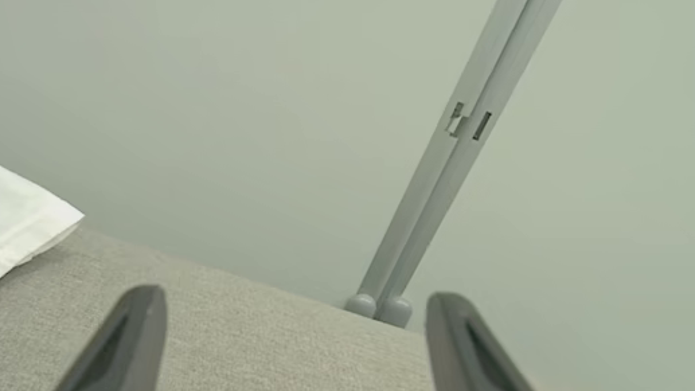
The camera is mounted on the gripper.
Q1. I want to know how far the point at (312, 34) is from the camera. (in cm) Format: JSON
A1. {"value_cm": 69.3}

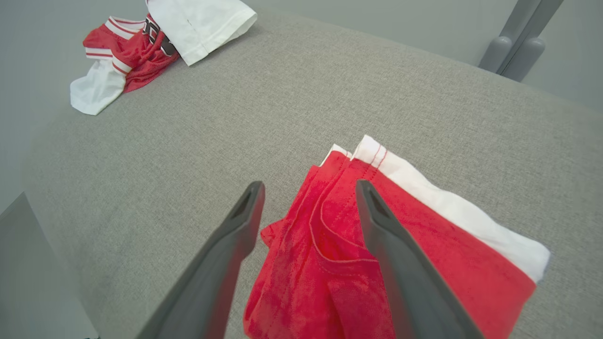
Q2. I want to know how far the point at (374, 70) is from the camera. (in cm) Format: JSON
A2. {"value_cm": 27.6}

